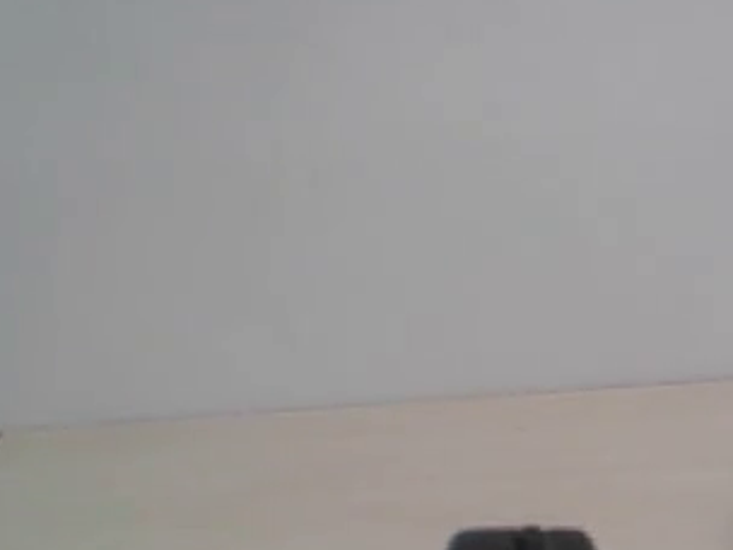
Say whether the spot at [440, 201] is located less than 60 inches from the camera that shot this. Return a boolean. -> true
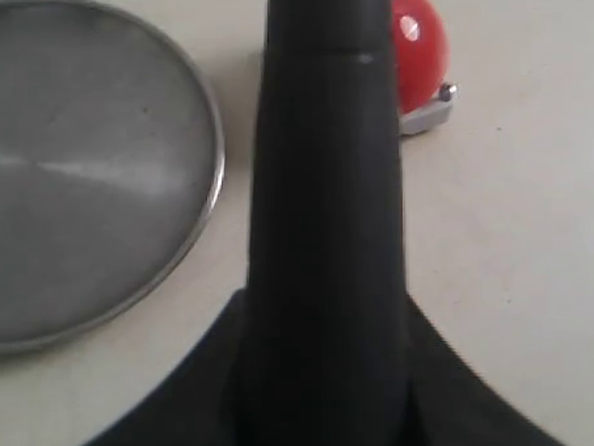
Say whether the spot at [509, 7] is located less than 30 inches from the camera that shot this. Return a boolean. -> true
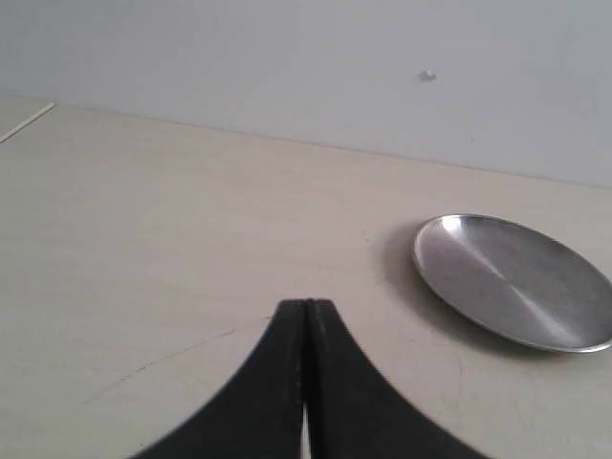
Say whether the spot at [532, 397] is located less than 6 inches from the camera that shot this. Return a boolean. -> false
